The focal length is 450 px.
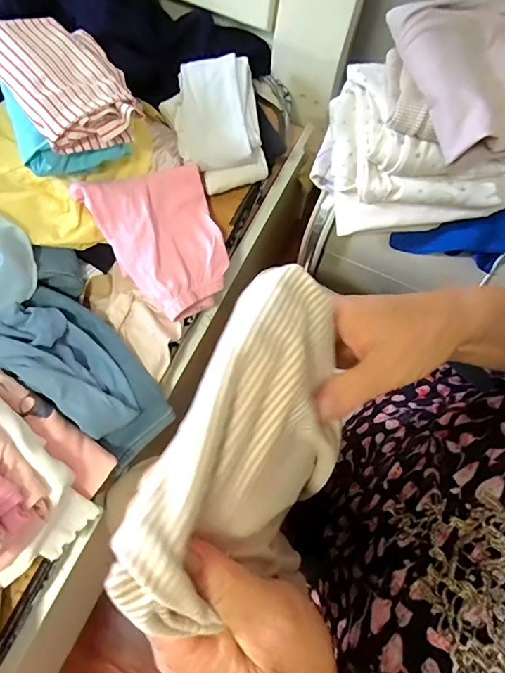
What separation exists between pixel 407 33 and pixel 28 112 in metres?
0.456

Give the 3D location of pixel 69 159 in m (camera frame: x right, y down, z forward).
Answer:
(-0.239, -0.232, 0.576)

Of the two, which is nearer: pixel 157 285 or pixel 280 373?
pixel 280 373

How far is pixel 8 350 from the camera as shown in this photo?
0.568 m

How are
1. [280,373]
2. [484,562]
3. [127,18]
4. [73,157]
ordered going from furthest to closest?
[127,18]
[73,157]
[484,562]
[280,373]

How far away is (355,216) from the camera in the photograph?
2.032 feet

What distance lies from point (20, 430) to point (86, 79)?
0.452 m

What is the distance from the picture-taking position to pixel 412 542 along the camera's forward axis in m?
0.279

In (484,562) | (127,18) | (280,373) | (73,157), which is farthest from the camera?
(127,18)

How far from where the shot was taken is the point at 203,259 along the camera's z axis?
2.194 ft

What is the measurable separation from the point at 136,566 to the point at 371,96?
0.591 metres

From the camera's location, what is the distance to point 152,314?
65.8 cm

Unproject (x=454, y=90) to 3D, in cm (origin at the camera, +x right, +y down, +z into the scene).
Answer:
(21.0, -25.7, 46.8)

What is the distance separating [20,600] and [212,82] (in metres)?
0.768

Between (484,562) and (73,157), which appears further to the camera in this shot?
(73,157)

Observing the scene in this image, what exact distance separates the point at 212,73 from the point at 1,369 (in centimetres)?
53.0

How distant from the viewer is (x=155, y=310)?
0.666 meters

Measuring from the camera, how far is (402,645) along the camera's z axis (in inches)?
9.79

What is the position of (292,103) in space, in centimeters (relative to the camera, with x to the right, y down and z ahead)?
(6.9, -41.0, 77.8)

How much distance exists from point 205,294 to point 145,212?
0.146 m

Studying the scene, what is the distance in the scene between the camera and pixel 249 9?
78.9cm

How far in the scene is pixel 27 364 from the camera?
569 mm

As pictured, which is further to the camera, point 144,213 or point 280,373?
point 144,213
